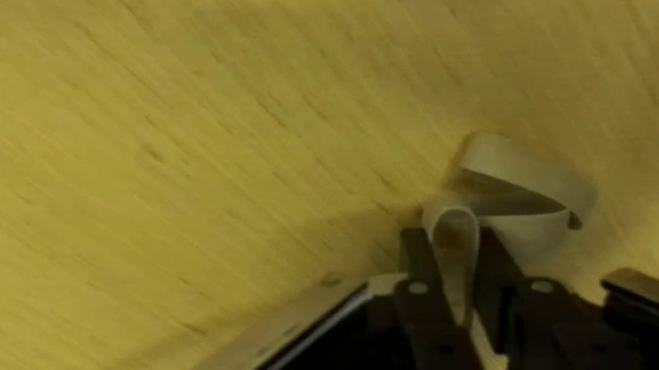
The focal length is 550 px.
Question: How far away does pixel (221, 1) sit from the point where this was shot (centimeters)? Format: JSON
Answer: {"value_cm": 15.0}

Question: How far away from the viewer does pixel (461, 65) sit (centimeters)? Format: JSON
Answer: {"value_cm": 16.5}

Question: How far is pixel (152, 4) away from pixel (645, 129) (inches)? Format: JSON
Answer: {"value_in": 6.3}

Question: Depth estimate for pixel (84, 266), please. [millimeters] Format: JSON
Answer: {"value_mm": 181}

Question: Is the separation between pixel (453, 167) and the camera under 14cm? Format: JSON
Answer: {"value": false}

